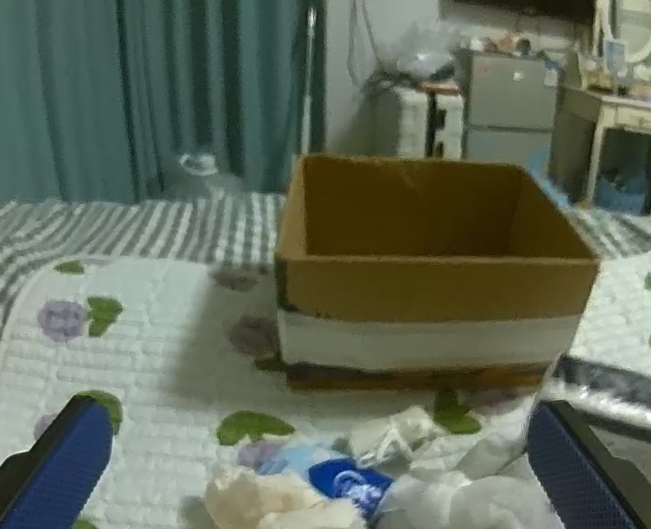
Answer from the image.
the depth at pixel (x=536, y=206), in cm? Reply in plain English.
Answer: The distance from the camera to pixel (x=536, y=206) is 42.2 cm.
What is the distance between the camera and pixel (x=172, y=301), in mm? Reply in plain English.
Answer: The z-distance from the camera to pixel (x=172, y=301) is 412 mm.
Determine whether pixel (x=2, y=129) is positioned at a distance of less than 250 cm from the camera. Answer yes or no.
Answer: Yes
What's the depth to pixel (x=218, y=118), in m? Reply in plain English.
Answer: Pixel (x=218, y=118) sits 2.203 m from the camera.
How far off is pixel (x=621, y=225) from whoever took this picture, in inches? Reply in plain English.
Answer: Pixel (x=621, y=225) sits 23.7 in from the camera.
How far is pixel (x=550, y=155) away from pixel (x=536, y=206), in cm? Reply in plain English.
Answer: Between pixel (x=550, y=155) and pixel (x=536, y=206), the distance is 197.2 cm.
